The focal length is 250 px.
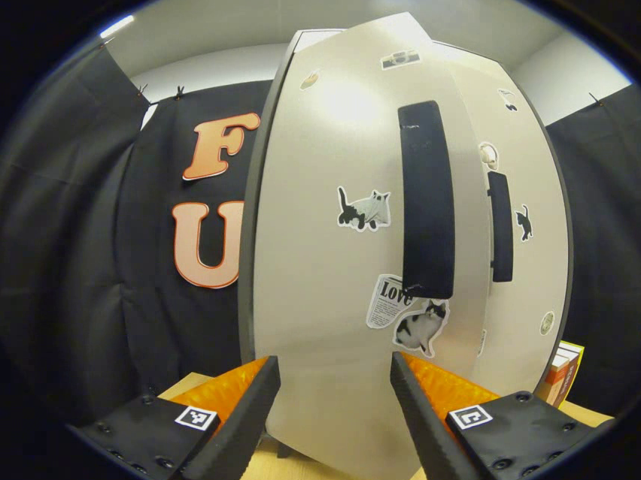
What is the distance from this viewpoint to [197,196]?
0.802 meters

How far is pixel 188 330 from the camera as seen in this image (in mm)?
789

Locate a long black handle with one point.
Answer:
(428, 200)

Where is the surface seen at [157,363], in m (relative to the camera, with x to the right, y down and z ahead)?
(-0.687, 0.565, 0.693)

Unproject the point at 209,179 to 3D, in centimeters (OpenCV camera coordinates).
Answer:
(-41.8, -26.1, 81.0)

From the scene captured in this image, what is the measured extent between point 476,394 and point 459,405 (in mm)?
13

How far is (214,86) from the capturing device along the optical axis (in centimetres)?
86.1

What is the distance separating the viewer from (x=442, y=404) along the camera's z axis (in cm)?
7.3

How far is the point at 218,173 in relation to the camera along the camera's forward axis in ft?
2.696

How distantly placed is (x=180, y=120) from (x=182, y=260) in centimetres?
69.9

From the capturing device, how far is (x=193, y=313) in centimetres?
79.0

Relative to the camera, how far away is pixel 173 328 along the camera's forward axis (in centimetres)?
78.3

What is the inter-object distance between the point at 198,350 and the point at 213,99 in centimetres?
123.1

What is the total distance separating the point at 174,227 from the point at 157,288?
28.3 cm

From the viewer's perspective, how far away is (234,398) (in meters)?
0.087
